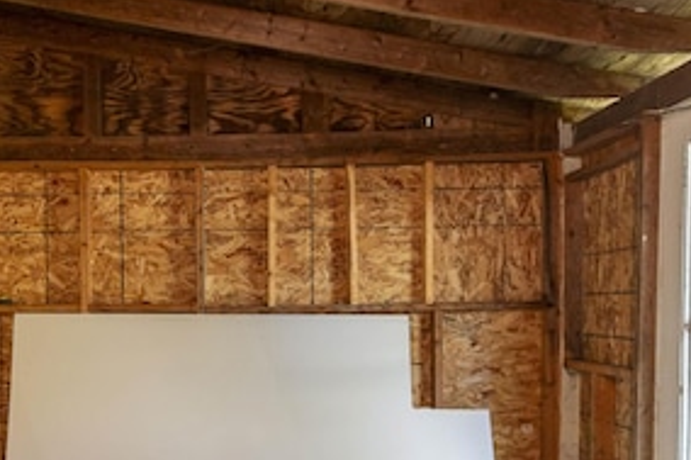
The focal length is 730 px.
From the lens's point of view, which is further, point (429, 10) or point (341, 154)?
point (341, 154)

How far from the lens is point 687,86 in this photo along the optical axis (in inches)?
146

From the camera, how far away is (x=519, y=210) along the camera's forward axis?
4.80 meters

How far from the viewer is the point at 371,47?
4.28 metres

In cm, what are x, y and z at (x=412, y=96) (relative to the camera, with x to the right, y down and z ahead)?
(37, -79, 479)

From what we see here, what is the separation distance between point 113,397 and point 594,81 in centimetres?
327

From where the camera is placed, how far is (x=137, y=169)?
4.52m

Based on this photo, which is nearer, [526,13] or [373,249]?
[526,13]

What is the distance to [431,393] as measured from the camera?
4587mm

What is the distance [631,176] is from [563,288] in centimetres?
84

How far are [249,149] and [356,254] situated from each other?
94cm

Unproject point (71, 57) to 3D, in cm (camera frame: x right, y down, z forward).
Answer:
(-175, -109, 460)

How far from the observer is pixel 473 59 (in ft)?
14.4

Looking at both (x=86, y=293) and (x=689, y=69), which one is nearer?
(x=689, y=69)

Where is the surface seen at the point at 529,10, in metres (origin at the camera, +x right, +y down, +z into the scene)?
(0.81, -0.98, 3.73)

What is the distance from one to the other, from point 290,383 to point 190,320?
2.39ft

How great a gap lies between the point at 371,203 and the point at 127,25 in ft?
6.11

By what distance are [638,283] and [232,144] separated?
95.7 inches

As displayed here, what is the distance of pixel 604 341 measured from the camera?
170 inches

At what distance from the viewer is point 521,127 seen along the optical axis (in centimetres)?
489

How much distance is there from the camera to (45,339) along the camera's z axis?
4.19m
